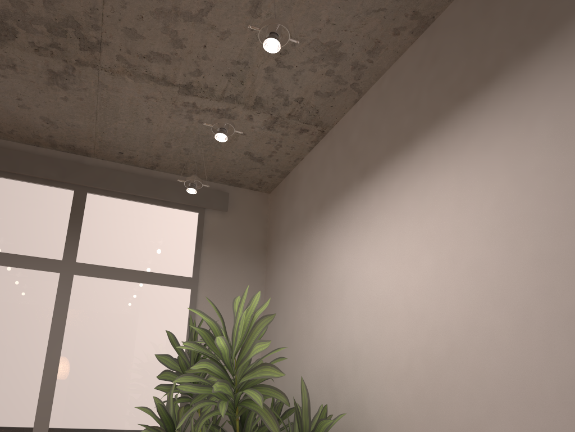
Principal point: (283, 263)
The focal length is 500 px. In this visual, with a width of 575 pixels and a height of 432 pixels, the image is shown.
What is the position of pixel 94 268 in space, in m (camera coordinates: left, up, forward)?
(1.50, -0.03, 3.92)

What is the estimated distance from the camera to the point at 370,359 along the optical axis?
2.62m

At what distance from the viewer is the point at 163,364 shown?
11.4ft

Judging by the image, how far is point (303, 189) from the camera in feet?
12.7

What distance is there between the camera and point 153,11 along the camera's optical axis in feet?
8.31

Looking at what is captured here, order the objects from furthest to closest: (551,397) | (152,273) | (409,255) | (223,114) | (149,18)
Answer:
(152,273), (223,114), (149,18), (409,255), (551,397)

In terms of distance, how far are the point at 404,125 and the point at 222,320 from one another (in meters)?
1.41

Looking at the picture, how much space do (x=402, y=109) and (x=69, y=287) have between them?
2.76 metres

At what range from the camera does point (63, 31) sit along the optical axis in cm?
270

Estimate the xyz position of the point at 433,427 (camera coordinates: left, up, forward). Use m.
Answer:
(-0.63, -0.69, 2.09)

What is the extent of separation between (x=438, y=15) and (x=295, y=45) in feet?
2.48

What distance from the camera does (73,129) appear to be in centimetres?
370

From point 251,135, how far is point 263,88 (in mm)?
583

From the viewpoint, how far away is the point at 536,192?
1.76 m

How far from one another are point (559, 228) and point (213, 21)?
1955 millimetres

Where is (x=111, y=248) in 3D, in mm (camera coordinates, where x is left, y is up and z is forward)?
(1395, 124, 4009)

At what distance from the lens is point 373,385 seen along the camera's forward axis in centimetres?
257

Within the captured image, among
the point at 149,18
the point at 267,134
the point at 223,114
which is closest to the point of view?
the point at 149,18

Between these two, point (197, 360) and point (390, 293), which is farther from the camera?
point (197, 360)

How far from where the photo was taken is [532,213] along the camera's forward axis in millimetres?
1760

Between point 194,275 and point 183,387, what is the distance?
6.27ft

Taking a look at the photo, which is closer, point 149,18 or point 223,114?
point 149,18

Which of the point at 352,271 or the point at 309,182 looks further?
the point at 309,182
